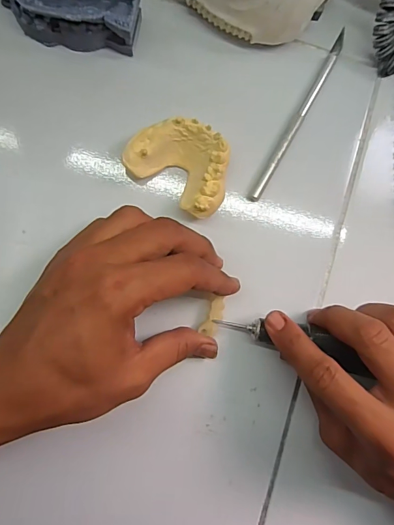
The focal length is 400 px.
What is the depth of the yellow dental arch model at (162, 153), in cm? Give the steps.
Opposite edges: (131, 138), (223, 200)
Real size across the line of sight: about 7.3 cm
Apparent size = sqrt((223 - 131)^2 + (200 - 138)^2) = 111 px
Distance = focal length * real size / apparent size = 400 * 7.3 / 111 = 26.3 cm
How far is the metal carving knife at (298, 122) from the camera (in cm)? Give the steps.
Opposite edges: (344, 34), (251, 201)
Real size across the line of sight: about 13.4 cm
Apparent size = sqrt((344 - 251)^2 + (201 - 34)^2) = 191 px
Distance = focal length * real size / apparent size = 400 * 13.4 / 191 = 28.1 cm
